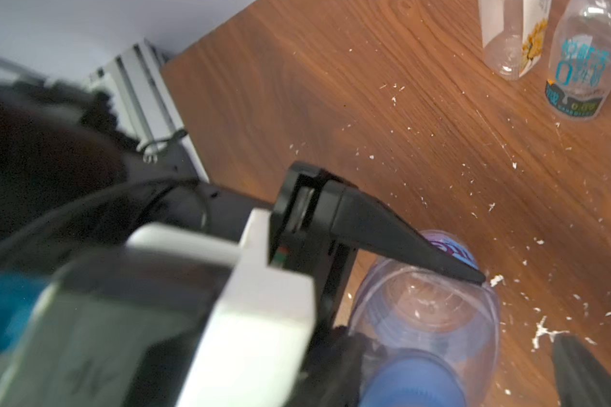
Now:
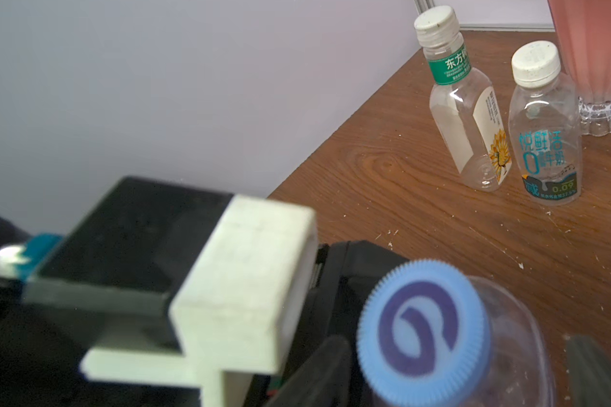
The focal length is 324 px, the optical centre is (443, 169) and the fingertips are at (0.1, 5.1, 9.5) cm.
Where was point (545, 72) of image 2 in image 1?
out of view
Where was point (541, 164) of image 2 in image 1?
[572, 78]
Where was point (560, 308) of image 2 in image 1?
[535, 213]
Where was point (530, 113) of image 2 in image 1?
[586, 19]
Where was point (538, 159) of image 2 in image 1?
[573, 72]
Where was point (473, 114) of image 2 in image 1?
out of view
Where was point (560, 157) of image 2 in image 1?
[596, 79]
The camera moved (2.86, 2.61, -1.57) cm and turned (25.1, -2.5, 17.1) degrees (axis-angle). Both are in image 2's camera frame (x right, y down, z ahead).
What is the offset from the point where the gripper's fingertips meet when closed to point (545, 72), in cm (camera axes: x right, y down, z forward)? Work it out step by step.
Same point in image 1: out of view, so can't triangulate
Estimated depth: about 28.1 cm
Right of the camera: about 8.8 cm
Down from the camera: about -7.8 cm
Offset = (right, down, depth) - fingertips = (8.8, -7.8, 28.1) - (0.1, 5.1, 9.5) = (8.7, -12.9, 18.6) cm
Is that point where the fingertips would close? no
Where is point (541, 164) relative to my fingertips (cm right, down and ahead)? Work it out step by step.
Same point in image 1: (572, 78)
Lens distortion: small, but non-square pixels can throw off triangulation
Estimated depth: about 33.2 cm
Right of the camera = (x - centre x) * depth / focal length = (541 - 443) * 33.2 / 324 = 10.0 cm
Down from the camera = (y - centre y) * depth / focal length = (164 - 169) * 33.2 / 324 = -0.5 cm
Offset = (right, down, depth) - fingertips = (10.0, -0.5, 33.2) - (0.1, 5.1, 9.5) = (9.9, -5.6, 23.7) cm
Is that point where the fingertips would close? no
